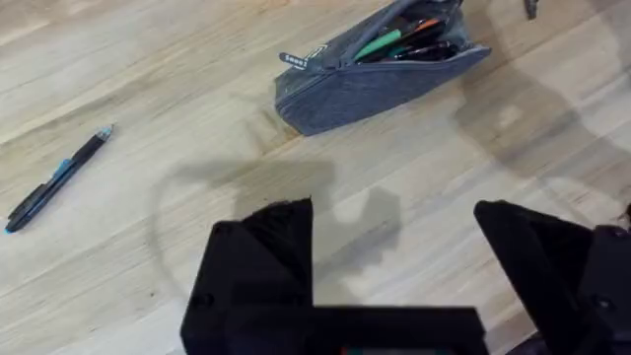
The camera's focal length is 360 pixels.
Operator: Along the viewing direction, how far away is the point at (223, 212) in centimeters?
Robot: 40.0
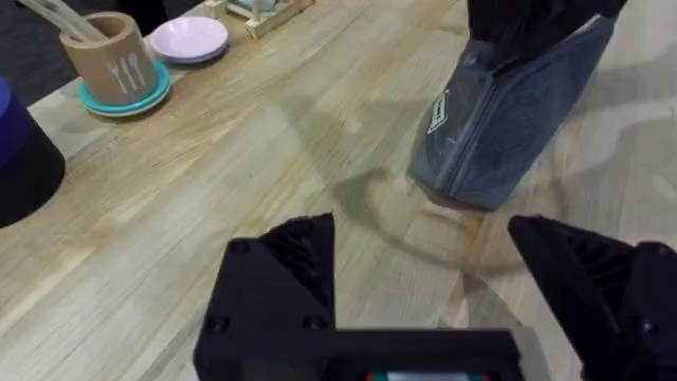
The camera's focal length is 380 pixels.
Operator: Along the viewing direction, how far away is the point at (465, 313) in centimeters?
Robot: 25.1
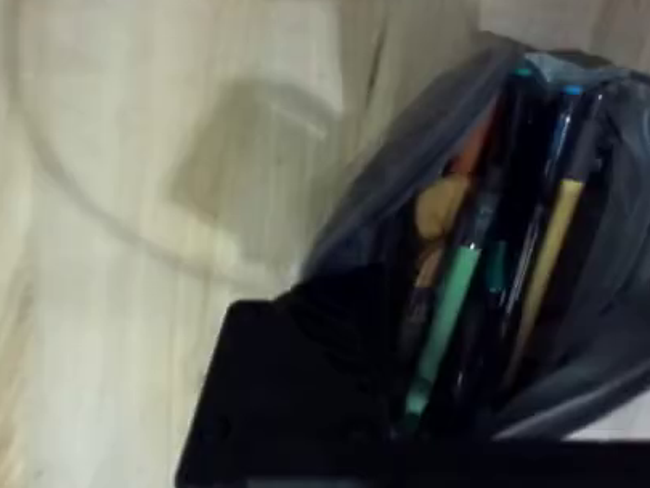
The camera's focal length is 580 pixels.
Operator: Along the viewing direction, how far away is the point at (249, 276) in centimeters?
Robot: 28.4
